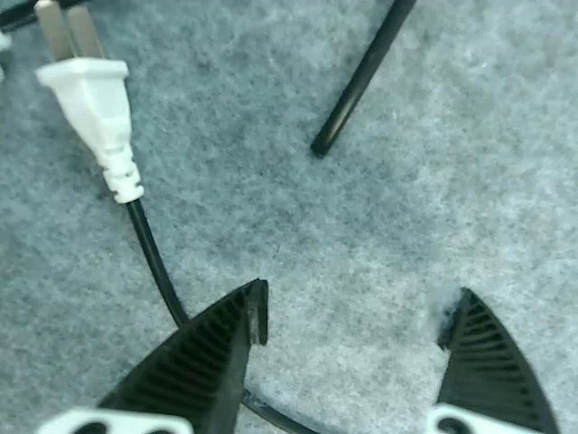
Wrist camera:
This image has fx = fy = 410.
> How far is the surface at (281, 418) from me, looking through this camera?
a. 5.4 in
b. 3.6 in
a
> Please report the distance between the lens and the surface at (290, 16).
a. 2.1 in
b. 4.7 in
b
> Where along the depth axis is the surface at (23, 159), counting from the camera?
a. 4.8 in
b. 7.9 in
a
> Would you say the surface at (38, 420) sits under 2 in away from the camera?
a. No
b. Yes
a
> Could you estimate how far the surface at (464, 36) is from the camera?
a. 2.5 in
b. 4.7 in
b
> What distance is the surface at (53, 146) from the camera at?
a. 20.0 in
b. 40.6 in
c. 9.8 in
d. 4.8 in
d
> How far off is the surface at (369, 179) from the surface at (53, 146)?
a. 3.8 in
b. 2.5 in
a
